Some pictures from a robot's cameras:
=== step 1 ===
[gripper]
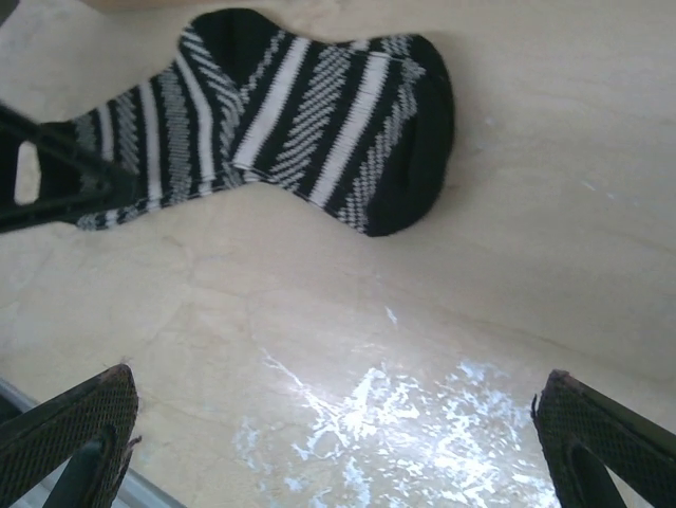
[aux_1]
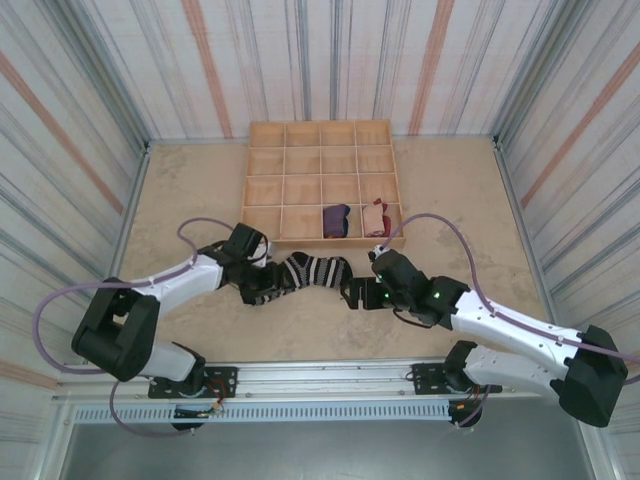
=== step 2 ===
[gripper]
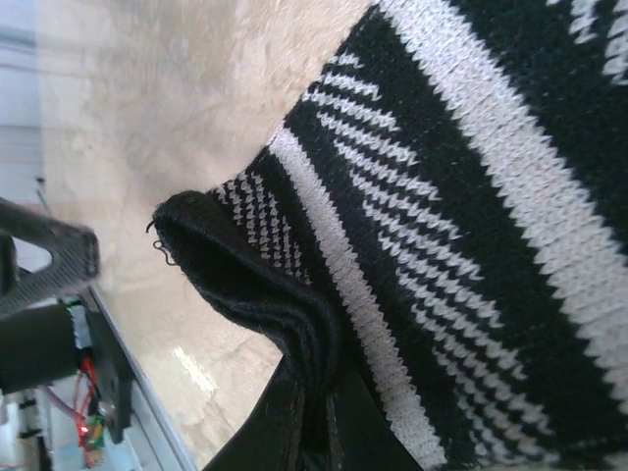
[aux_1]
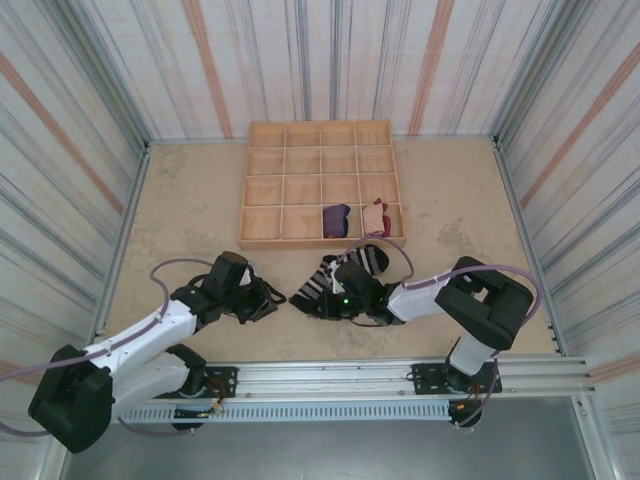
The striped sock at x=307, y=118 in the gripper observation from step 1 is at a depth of 21.4 centimetres.
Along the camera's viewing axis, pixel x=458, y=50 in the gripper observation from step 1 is 19.1 centimetres out.
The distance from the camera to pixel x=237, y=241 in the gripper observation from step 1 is 23.9 centimetres.
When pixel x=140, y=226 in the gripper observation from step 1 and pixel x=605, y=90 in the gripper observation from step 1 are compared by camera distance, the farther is pixel x=140, y=226 in the gripper observation from step 1.
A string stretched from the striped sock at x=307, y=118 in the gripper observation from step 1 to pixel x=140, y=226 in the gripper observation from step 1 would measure 14.3 centimetres.
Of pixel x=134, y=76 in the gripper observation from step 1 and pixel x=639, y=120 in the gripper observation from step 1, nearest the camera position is pixel x=639, y=120 in the gripper observation from step 1.
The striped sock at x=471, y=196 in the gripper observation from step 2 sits 6.3 centimetres from the camera.
